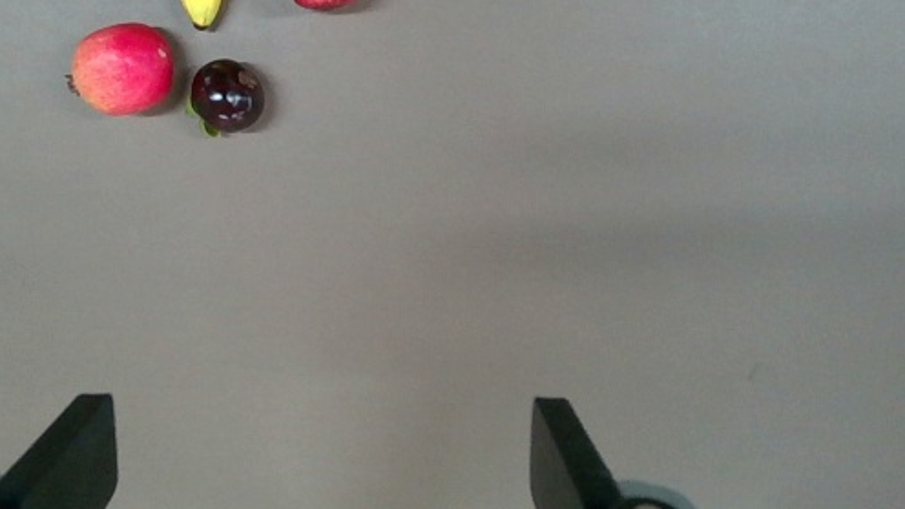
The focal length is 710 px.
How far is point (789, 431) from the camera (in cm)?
65.3
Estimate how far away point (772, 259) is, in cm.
62.9
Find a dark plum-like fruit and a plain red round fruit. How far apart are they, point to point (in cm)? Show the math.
Dark plum-like fruit: at (225, 86), depth ≈ 56.7 cm
Plain red round fruit: at (124, 62), depth ≈ 55.5 cm
Difference across the image ≈ 7.9 cm
Depth difference = 56.7 - 55.5 = 1.2 cm
Straight-line distance = sqrt(difference across the image^2 + depth difference^2) = sqrt(7.9^2 + 1.2^2) = 8.0 cm
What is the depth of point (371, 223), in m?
0.633
